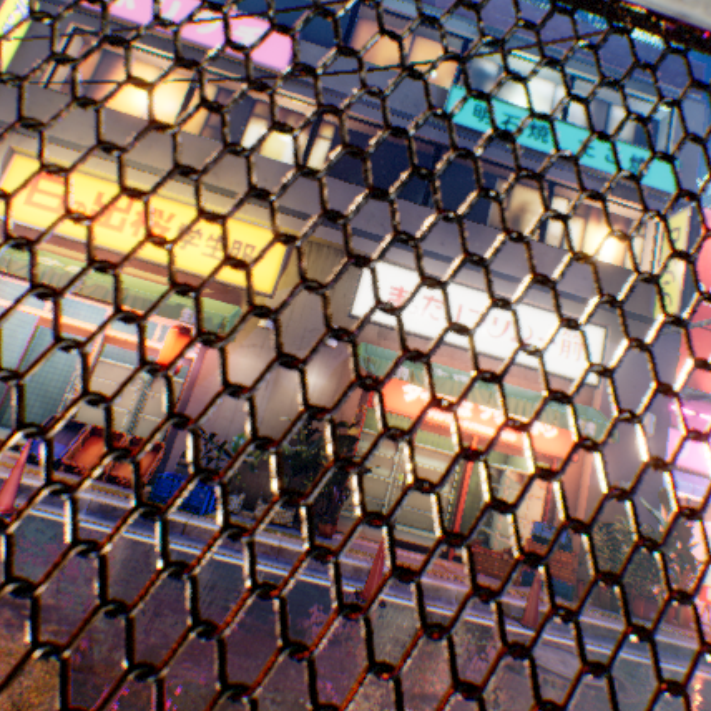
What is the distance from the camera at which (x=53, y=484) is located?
16.3 inches

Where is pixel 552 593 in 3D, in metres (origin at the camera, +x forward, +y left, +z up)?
(0.44, -0.16, -0.19)

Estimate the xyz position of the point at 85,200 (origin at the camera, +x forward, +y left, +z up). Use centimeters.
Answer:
(1056, 531, 313)

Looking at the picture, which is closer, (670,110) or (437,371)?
(437,371)

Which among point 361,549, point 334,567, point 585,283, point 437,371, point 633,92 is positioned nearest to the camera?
point 334,567

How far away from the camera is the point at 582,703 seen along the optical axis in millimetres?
5745

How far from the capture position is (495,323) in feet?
36.3

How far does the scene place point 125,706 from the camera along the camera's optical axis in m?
3.73

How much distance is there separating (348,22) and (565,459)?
13650 mm

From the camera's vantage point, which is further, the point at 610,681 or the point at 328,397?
the point at 328,397

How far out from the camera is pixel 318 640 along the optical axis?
419 mm

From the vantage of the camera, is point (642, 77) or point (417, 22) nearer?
point (417, 22)

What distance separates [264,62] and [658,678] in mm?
12661

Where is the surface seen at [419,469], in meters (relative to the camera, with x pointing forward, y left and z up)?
(13.72, -1.65, -2.77)

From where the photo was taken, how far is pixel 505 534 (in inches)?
505

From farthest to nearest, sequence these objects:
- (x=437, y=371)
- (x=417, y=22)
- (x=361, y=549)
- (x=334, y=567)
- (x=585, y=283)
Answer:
1. (x=585, y=283)
2. (x=437, y=371)
3. (x=361, y=549)
4. (x=417, y=22)
5. (x=334, y=567)

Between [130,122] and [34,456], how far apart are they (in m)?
6.58

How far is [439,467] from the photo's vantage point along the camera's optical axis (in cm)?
1377

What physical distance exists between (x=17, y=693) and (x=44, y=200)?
948cm

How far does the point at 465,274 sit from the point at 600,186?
401cm

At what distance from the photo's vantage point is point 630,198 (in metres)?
11.6

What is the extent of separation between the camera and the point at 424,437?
45.7 feet

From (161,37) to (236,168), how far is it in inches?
134
